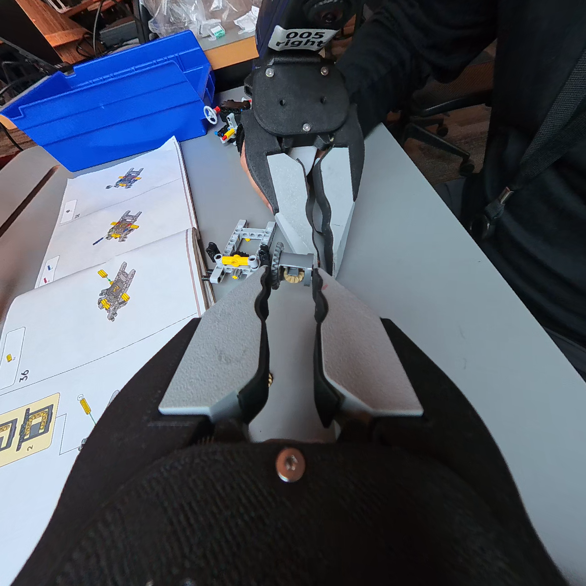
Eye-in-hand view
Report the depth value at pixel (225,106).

35.8 centimeters

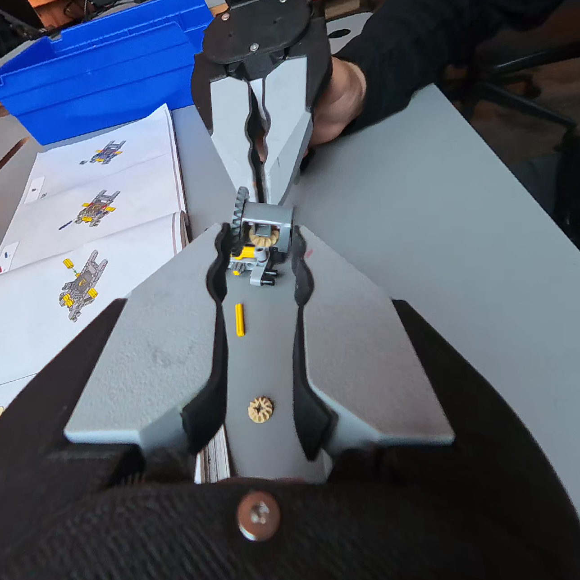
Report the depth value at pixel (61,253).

31.0 centimeters

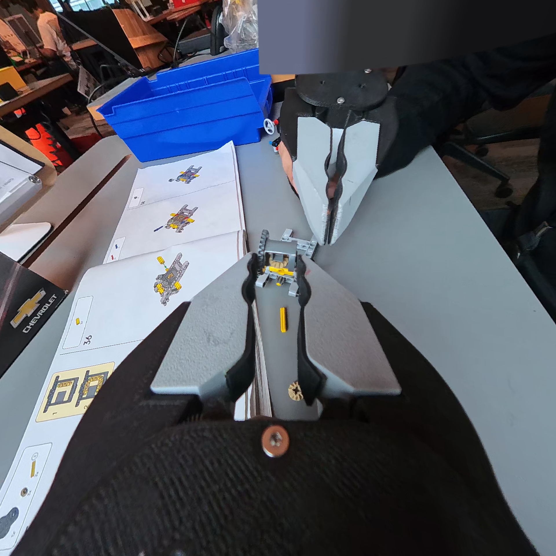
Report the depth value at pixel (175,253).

27.7 centimeters

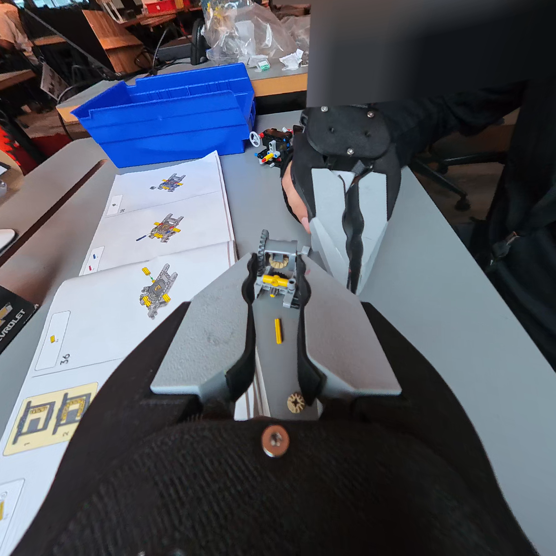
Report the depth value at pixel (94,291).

25.2 centimeters

